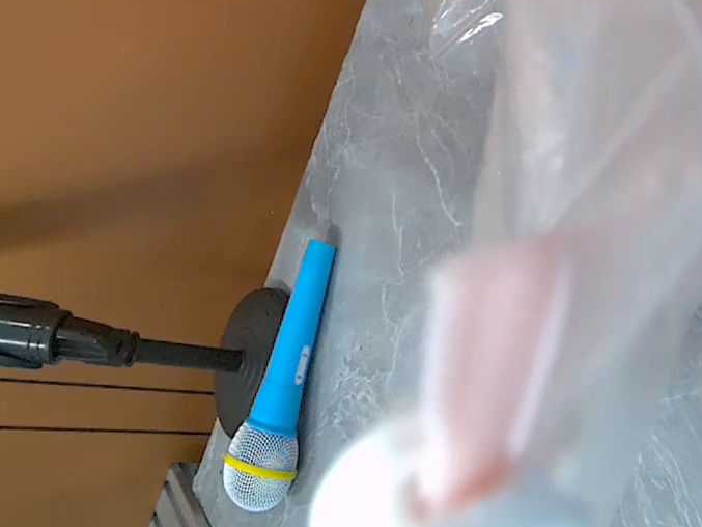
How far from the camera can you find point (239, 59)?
1.980ft

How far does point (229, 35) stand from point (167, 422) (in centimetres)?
33.6

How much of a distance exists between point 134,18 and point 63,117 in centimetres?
8.9

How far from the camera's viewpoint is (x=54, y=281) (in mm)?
601

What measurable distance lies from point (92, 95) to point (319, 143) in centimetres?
18.3

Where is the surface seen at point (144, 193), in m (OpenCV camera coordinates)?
(-0.170, -0.060, 0.609)

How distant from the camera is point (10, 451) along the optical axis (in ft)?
2.11

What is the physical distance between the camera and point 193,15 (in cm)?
57.1

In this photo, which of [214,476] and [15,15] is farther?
[214,476]

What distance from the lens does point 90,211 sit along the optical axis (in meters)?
0.59

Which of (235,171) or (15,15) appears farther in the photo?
(235,171)

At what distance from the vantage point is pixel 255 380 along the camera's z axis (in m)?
0.58

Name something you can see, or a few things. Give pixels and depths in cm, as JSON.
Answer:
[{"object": "blue toy microphone", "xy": [281, 366], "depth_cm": 54.2}]

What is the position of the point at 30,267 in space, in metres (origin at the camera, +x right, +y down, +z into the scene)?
(-0.247, -0.004, 0.588)

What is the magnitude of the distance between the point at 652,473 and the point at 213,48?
1.471 ft

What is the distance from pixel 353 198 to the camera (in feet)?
1.82

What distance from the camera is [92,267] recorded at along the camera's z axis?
0.61 m
